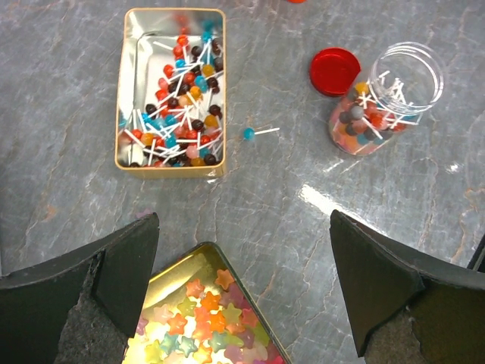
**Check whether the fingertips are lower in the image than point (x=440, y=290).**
no

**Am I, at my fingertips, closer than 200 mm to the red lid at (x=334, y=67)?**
no

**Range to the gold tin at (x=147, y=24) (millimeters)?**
363 mm

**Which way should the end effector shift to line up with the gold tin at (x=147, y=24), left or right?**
left

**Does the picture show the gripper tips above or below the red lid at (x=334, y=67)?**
below

